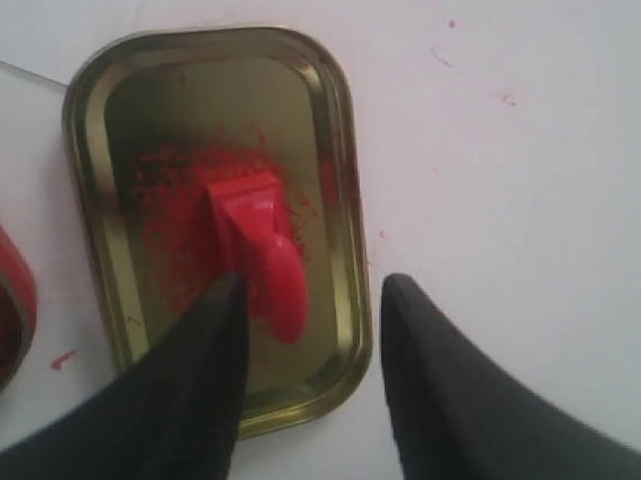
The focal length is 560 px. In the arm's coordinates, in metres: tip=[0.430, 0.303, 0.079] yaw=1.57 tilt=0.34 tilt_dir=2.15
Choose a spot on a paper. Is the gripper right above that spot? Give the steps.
Paper: at (35, 7)
Going straight down, the gripper lands at: (246, 246)
Error right in the picture ≈ -0.061 m
Error up in the picture ≈ 0.074 m
Picture right, in the arm's axes = (cos(yaw), sin(yaw)) = (cos(1.57), sin(1.57)) = (0.001, 1.000)
Picture up, in the arm's axes = (-sin(yaw), cos(yaw)) = (-1.000, 0.001)
Move = error right · picture right + error up · picture up = -0.061 · (0.001, 1.000) + 0.074 · (-1.000, 0.001) = (-0.074, -0.061) m
Goal = tip + move = (0.430, 0.303) + (-0.074, -0.061) = (0.356, 0.242) m
Length of the move = √((-0.074)² + (-0.061)²) = 0.096 m
Lined up (within 0.02 m)? 0.096 ≥ 0.02, so no
